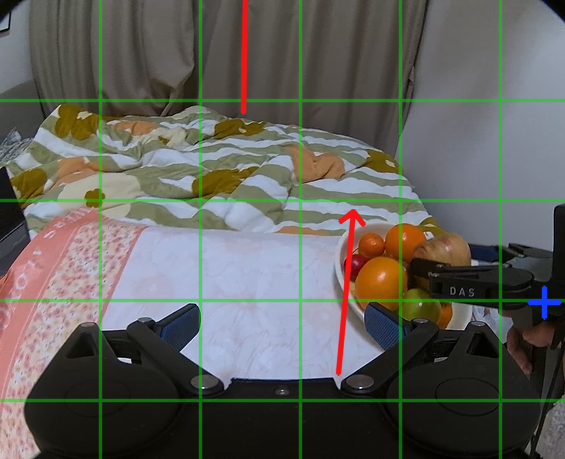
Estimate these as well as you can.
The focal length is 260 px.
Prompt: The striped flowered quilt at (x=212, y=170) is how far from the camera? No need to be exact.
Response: 82 centimeters

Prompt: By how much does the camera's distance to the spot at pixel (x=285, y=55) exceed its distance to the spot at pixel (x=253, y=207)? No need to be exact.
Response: 42 centimeters

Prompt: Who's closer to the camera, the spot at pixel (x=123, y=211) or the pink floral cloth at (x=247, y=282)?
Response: the pink floral cloth at (x=247, y=282)

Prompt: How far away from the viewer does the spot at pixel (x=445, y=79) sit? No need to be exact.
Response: 80 centimeters

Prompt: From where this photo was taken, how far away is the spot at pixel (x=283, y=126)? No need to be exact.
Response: 118 centimeters

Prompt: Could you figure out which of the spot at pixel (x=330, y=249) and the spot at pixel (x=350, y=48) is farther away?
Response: the spot at pixel (x=350, y=48)

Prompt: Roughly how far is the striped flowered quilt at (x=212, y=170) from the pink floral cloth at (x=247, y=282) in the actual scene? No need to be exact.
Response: 63 centimeters

